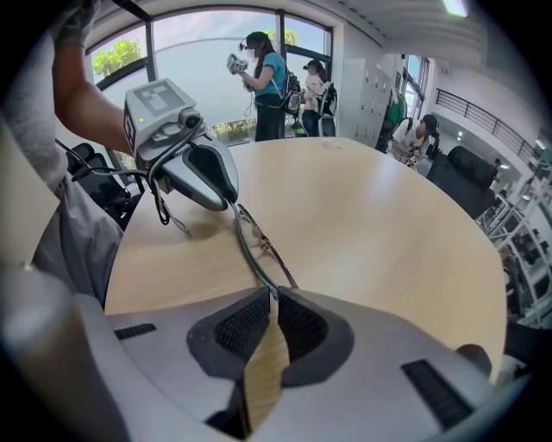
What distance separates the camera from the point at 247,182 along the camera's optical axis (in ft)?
0.94

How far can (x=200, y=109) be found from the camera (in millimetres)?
1299

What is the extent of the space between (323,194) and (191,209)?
0.864 feet

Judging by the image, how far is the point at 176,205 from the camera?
0.24 meters

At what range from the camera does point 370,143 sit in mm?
2005

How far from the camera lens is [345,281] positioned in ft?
0.43

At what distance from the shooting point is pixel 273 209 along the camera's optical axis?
221 millimetres

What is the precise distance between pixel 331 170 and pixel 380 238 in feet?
0.75

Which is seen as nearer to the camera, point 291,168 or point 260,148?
point 291,168

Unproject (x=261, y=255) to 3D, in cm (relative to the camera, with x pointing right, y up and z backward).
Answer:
(-1.8, -4.1, -16.1)

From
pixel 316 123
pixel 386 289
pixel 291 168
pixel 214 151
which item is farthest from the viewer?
pixel 316 123

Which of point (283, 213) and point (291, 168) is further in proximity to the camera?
point (291, 168)

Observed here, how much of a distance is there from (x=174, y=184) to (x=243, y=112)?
2.19 meters

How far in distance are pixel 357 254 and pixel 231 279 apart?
0.532 ft

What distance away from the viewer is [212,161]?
16.6 centimetres

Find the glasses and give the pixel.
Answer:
[260, 246]

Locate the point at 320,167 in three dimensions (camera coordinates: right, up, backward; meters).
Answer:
(0.125, 0.156, -0.341)

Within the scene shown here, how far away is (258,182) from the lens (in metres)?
0.28
